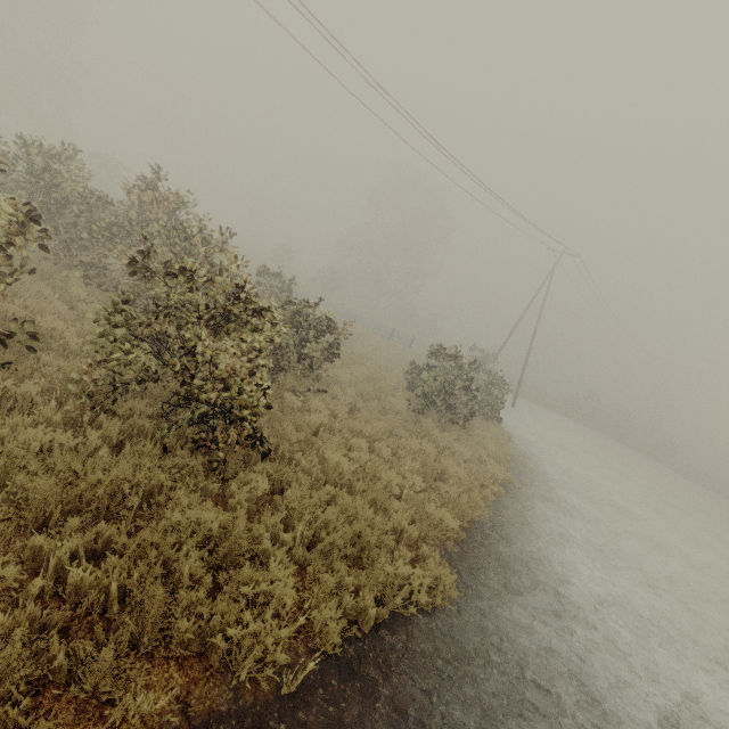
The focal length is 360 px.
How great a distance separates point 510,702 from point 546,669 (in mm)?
1172

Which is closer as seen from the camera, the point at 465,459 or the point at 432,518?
the point at 432,518

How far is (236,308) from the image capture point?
555 cm

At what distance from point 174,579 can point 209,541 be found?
98 centimetres

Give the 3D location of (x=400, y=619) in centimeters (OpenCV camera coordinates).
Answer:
(48, 344, 492)

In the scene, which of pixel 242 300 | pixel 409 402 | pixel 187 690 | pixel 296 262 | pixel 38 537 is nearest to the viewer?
pixel 187 690

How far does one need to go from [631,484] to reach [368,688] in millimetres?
25433

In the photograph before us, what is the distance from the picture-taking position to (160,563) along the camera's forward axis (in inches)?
140

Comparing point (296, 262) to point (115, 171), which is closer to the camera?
point (115, 171)

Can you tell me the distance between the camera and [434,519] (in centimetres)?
682

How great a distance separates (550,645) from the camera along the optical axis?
19.3 ft

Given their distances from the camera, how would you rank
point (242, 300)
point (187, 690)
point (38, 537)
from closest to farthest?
1. point (187, 690)
2. point (38, 537)
3. point (242, 300)

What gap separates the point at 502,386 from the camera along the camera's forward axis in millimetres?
17703

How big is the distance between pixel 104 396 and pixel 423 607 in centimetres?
598

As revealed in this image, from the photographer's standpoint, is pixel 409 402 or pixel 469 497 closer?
pixel 469 497

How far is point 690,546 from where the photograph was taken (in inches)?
632
